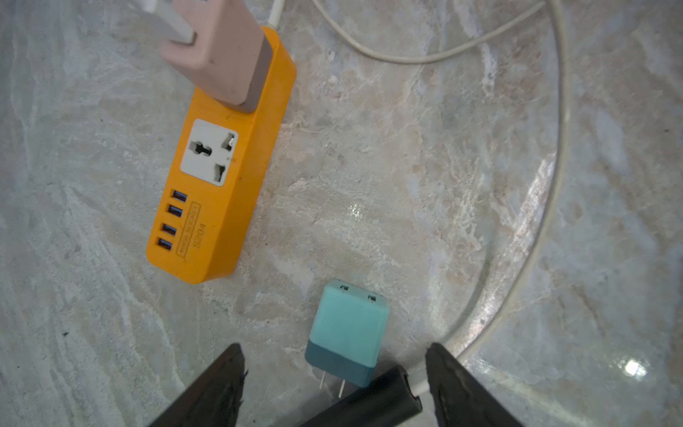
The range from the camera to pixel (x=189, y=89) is 193 mm.
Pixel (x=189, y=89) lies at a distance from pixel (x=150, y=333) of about 188 mm.
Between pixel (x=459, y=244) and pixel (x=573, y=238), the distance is 63 mm.
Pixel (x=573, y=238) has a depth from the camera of 140 mm.
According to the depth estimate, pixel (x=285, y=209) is 174 mm from the camera.
